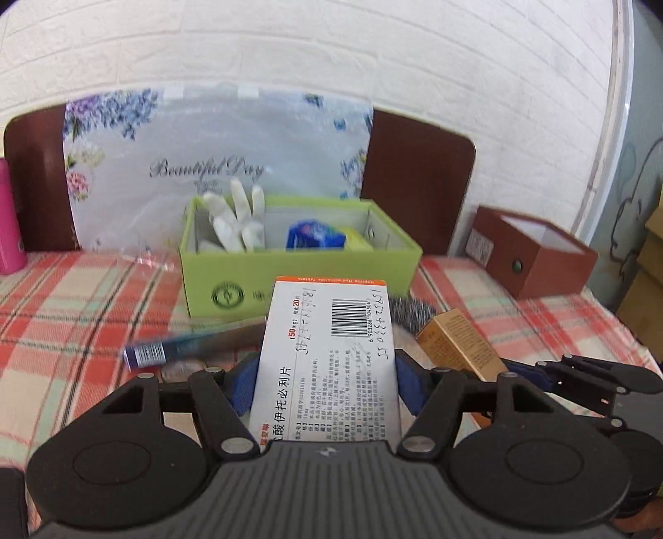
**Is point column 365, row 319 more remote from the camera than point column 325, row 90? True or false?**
False

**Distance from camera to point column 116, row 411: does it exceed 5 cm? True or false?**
True

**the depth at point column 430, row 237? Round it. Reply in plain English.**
The camera is 55 cm from point column 430, row 237.

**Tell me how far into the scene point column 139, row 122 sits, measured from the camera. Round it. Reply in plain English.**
Maybe 33 cm.

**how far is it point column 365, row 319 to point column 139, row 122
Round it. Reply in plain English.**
It comes to 41 cm.

